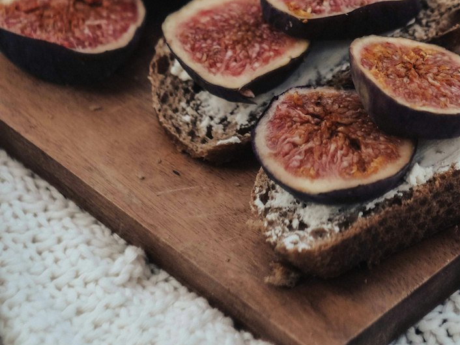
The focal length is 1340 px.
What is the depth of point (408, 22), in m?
0.396
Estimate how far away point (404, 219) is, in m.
0.348
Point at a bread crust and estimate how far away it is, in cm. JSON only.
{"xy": [423, 199], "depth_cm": 34.9}
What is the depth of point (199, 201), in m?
0.370
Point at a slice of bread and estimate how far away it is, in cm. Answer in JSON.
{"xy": [236, 121], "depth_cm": 38.1}
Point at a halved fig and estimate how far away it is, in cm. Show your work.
Position in the image: (328, 147)
Opposite edges: (258, 123), (406, 171)
Span in the image = √((406 − 258)² + (171 − 123)²) = 156 px
True span ≈ 4.1 cm
Depth = focal length × true span / span in the image = 1340 × 4.1 / 156 = 35.2 cm
